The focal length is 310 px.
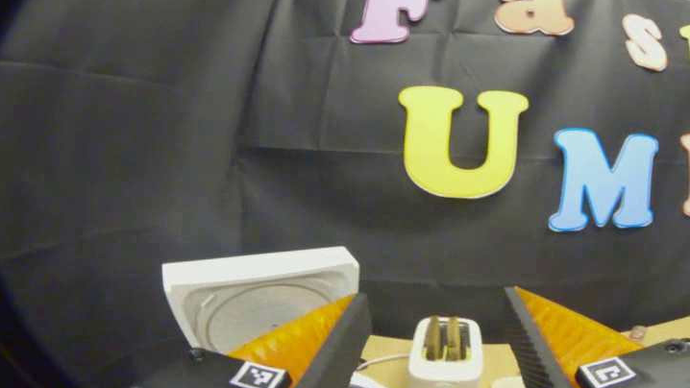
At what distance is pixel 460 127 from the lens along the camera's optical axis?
794 mm

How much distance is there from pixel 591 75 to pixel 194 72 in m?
1.162

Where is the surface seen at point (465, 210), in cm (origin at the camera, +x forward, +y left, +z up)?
(79.5, -32.8, -5.7)

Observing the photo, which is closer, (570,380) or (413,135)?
(570,380)

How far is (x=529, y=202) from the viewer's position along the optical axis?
72.8 cm

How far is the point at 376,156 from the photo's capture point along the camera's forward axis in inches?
33.85

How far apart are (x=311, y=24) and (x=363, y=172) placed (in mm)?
626

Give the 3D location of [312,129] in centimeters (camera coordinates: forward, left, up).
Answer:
(91.1, 10.3, 21.8)

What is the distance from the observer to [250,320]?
0.346 meters

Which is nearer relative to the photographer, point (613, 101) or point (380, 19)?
point (613, 101)

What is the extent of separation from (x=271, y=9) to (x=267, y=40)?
15.7 centimetres

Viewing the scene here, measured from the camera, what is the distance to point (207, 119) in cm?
81.2

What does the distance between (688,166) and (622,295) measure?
52.2cm

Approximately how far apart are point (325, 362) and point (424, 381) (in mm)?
479

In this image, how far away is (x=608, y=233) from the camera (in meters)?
0.631

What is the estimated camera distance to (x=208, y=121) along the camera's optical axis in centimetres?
81.5

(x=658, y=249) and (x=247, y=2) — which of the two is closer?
(x=658, y=249)

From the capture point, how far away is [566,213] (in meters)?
0.692

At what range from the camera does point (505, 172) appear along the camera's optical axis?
740mm

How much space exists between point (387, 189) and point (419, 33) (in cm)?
56.2

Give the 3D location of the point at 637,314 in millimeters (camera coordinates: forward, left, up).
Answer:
(584, -898, -509)
